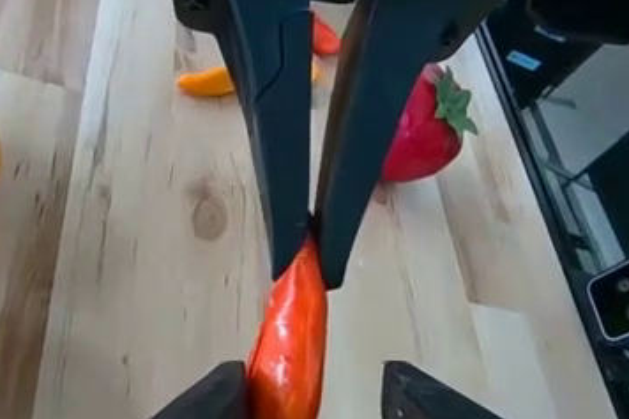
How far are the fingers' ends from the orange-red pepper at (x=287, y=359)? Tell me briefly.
Measured at the fingertips, my distance to the orange-red pepper at (x=287, y=359) is 10 mm.
